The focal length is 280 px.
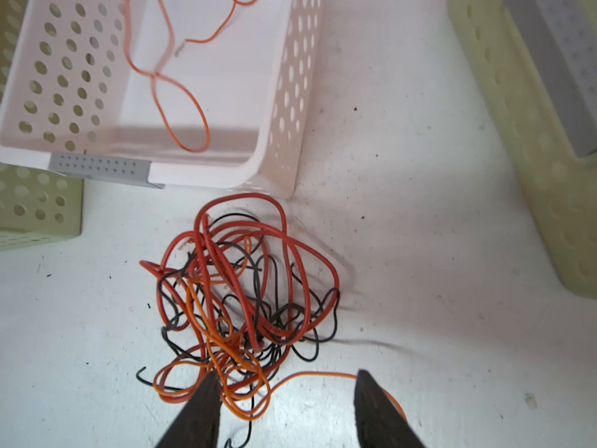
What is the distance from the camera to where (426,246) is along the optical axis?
0.590 feet

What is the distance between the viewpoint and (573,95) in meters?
0.10

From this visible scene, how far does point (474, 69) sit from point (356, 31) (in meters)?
0.09

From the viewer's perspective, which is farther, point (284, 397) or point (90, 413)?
point (90, 413)

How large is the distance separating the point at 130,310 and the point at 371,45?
27.9 centimetres

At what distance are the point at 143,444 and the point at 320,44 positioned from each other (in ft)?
1.08

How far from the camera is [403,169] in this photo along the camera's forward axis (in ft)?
0.63

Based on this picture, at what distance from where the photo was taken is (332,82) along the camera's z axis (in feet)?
0.70

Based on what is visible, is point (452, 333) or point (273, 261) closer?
point (452, 333)

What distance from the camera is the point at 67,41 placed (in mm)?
216

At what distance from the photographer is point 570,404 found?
0.497 ft

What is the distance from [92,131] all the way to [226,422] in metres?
0.26

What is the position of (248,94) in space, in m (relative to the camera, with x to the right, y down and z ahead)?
(-0.043, -0.101, 0.228)

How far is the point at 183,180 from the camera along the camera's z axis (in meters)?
0.14

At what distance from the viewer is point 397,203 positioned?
0.618 ft

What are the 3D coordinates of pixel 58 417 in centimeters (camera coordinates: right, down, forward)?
(-21.7, 16.4, 23.1)

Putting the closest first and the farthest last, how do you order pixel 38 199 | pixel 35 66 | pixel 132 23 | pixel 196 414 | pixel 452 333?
pixel 196 414 → pixel 452 333 → pixel 35 66 → pixel 38 199 → pixel 132 23

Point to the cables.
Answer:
(245,290)
